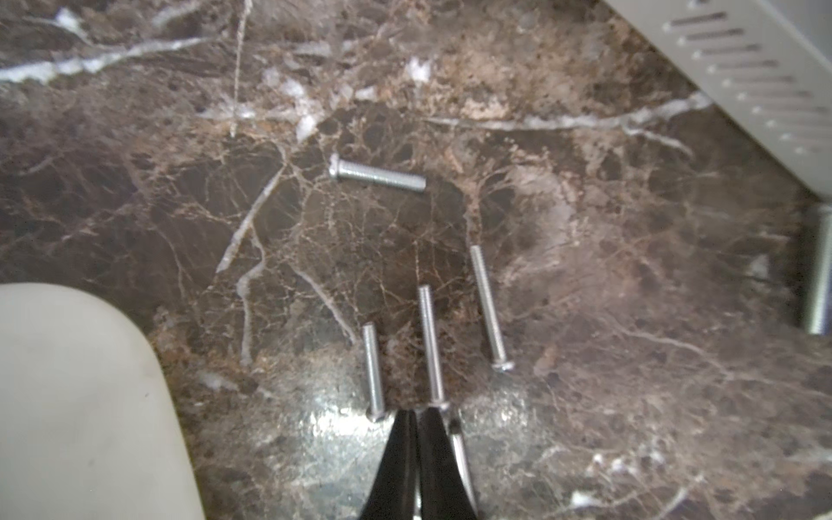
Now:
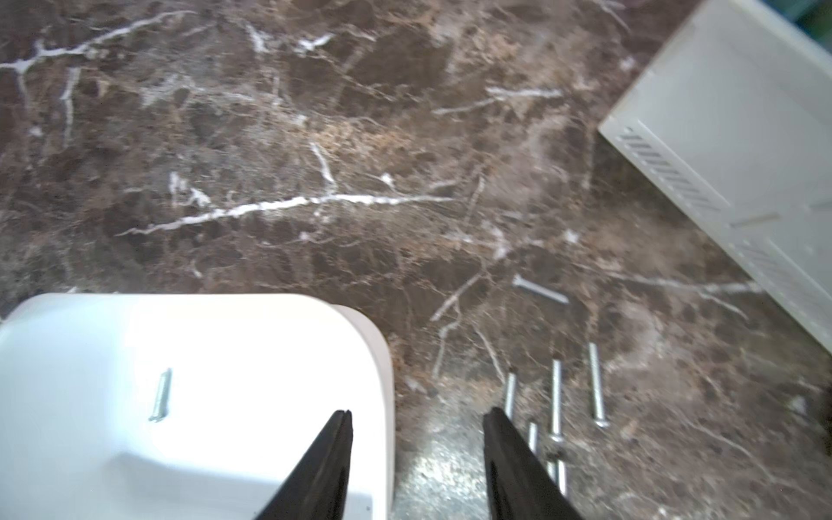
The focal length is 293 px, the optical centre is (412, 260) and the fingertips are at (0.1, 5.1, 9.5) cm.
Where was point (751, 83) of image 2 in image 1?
out of view
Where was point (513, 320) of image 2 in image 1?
[351, 238]
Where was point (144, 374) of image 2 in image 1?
out of view
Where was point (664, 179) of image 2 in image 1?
out of view
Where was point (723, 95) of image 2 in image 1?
out of view
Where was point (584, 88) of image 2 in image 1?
out of view
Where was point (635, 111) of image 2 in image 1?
out of view
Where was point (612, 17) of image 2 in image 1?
out of view
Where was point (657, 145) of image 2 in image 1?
out of view
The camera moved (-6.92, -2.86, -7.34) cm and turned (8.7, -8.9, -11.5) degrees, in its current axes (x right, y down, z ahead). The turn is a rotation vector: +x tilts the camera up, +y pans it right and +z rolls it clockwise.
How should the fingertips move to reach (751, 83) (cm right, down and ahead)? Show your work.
Match in image 1: out of view, so can't triangulate
Estimated depth ≈ 10.4 cm
Right of the camera ≈ 12.1 cm
Down from the camera ≈ -5.9 cm
Offset = (right, down, depth) - fingertips = (12.1, -5.9, 10.4) - (0.1, 5.1, 9.5) = (12.0, -11.0, 0.9) cm
Between the fingers? no
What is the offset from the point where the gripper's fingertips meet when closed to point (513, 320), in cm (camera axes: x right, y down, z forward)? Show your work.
Match in image 1: (351, 238)
Lens distortion: small
With the camera's turn undone = (351, 238) rotated by (-8.7, 8.9, 11.5) degrees = (398, 275)
Parallax in x = 398 - 513 = -115 px
Pixels from centre = 398 - 412 = -14 px
Depth = (focal length × move right - pixels from centre × move ahead) / parallax = (293 × (-6.92) - (-14) × (-7.34)) / (-115) = (-2027.56 - 102.76) / (-115) = -2130.32 / (-115) = 18.5 cm
Right of the camera ≈ 6.4 cm
Down from the camera ≈ 3.5 cm
Offset = (right, down, depth) - fingertips = (6.4, 3.5, 18.5) - (0.1, 5.1, 9.5) = (6.3, -1.6, 9.0) cm
Between the fingers? no
